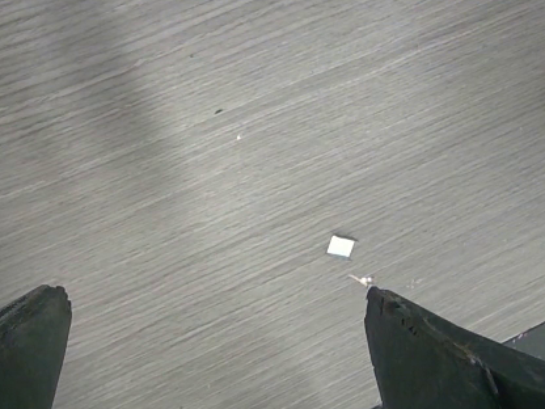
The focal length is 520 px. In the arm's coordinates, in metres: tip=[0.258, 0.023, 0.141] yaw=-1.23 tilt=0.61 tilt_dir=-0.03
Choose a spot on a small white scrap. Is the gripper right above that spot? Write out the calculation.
Small white scrap: pixel (339, 245)
Spot straight below the gripper: (155, 196)
Offset right in the image ≈ 0.109 m
Offset up in the image ≈ -0.037 m
Image right, in the arm's axes = (cos(yaw), sin(yaw)) = (cos(-1.23), sin(-1.23)) = (0.334, -0.942)
Image up, in the arm's axes = (-sin(yaw), cos(yaw)) = (0.942, 0.334)
Move = offset right × image right + offset up × image up = 0.109 × (0.334, -0.942) + (-0.037) × (0.942, 0.334) = (0.002, -0.115) m
Target = tip + move = (0.258, 0.023) + (0.002, -0.115) = (0.260, -0.092) m
Distance to move = √(0.002² + (-0.115)²) = 0.115 m
Lined up (within 0.02 m)? 0.115 ≥ 0.02, so no
